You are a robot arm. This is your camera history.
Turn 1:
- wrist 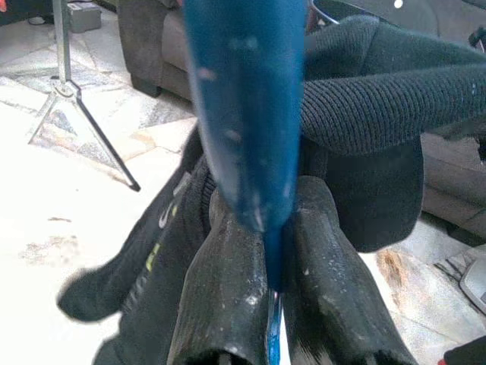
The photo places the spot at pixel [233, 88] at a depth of 2.4 in.
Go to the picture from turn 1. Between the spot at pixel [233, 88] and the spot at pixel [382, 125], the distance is 1.7 in.
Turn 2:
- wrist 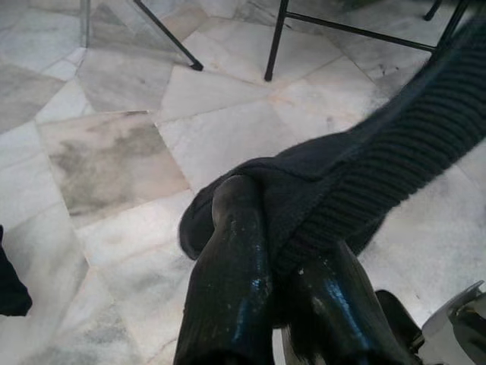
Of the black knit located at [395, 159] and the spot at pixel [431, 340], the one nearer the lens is the black knit located at [395, 159].
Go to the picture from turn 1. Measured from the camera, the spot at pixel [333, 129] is 3.3 in away.
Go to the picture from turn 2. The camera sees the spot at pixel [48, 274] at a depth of 28.4 in.
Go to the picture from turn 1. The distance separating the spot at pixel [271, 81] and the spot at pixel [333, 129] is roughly 1.2 in.
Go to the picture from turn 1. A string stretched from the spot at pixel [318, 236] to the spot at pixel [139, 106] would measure 53.2 in.
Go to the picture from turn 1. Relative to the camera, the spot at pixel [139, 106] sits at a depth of 50.8 in.
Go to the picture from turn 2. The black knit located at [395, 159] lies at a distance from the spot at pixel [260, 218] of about 1.4 in.
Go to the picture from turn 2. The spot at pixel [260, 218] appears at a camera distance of 2.7 in.
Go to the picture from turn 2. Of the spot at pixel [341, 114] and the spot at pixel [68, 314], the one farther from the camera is the spot at pixel [341, 114].
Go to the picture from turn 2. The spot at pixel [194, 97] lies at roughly 35.4 in from the camera.
